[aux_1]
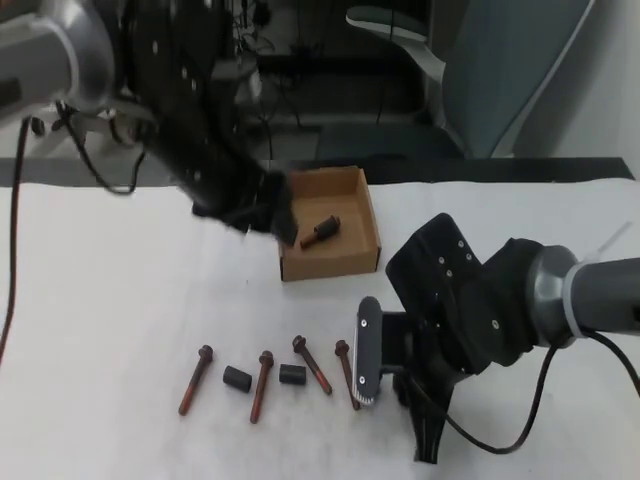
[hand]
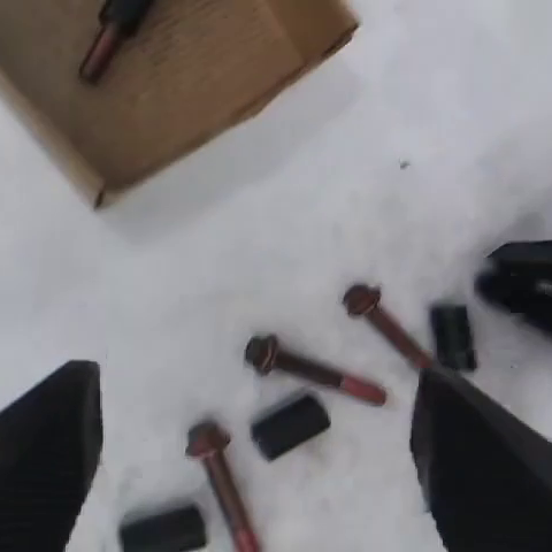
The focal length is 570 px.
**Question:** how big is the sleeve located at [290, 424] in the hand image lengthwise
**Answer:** 35 mm

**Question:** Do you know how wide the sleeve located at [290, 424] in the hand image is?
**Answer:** 19 mm

